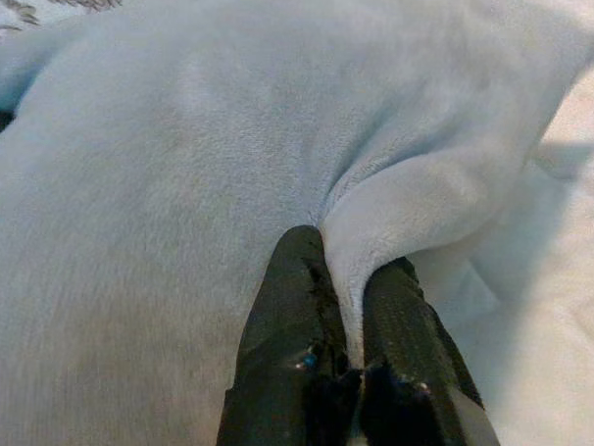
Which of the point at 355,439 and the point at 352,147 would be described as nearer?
the point at 355,439

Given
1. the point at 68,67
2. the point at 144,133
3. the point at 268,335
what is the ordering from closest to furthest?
the point at 268,335
the point at 144,133
the point at 68,67

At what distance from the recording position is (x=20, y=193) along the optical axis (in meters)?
0.090

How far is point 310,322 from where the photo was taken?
2.49 inches

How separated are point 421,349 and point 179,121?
0.080m

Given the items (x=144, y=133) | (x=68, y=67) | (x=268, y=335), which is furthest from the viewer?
(x=68, y=67)

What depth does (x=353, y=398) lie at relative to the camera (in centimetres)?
6.3

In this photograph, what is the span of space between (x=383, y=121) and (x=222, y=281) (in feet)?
0.216

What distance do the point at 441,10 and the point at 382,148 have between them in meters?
0.078

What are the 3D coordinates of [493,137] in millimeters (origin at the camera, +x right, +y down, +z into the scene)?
(61, -26, 121)

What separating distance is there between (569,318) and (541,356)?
3.0cm

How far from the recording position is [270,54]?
11.8 cm

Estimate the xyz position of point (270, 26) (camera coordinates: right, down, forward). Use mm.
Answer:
(-8, -61, 124)

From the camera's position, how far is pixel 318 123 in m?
0.113

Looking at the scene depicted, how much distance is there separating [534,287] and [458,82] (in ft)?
0.573

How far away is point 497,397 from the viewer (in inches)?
8.36

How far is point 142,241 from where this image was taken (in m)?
0.087

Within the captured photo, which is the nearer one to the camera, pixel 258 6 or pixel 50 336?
pixel 50 336

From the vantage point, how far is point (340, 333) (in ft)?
0.213

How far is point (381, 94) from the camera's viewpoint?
119 millimetres

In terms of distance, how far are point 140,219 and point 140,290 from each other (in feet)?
0.055

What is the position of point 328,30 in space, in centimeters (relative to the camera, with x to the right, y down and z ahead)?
(1.0, -6.2, 12.7)

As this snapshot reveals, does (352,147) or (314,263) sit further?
(352,147)
